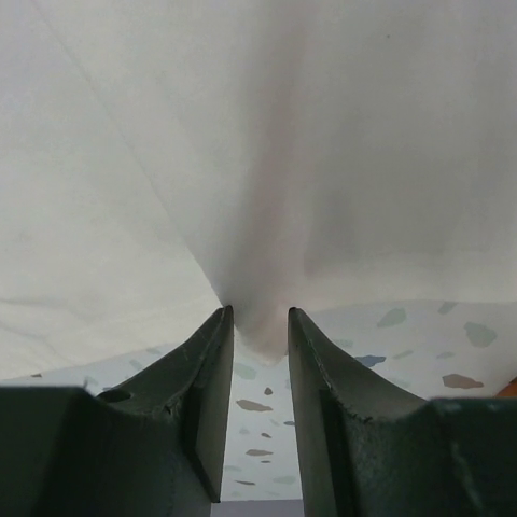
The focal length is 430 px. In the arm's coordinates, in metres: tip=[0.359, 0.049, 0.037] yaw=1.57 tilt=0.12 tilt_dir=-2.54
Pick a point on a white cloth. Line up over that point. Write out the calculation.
White cloth: pixel (351, 151)
Where the gripper would land: (263, 274)
Error right in the picture ≈ 0.027 m
Error up in the picture ≈ 0.050 m
Picture right, in the arm's axes = (cos(yaw), sin(yaw)) = (cos(1.57), sin(1.57)) = (0.001, 1.000)
Picture up, in the arm's axes = (-sin(yaw), cos(yaw)) = (-1.000, 0.001)
Move = error right * picture right + error up * picture up = 0.027 * (0.001, 1.000) + 0.050 * (-1.000, 0.001) = (-0.050, 0.027) m
New position = tip + move = (0.359, 0.049) + (-0.050, 0.027) = (0.309, 0.076) m
Distance to move = sqrt((-0.050)^2 + 0.027^2) = 0.057 m
Lined up already (within 0.02 m)? 0.057 >= 0.02, so no
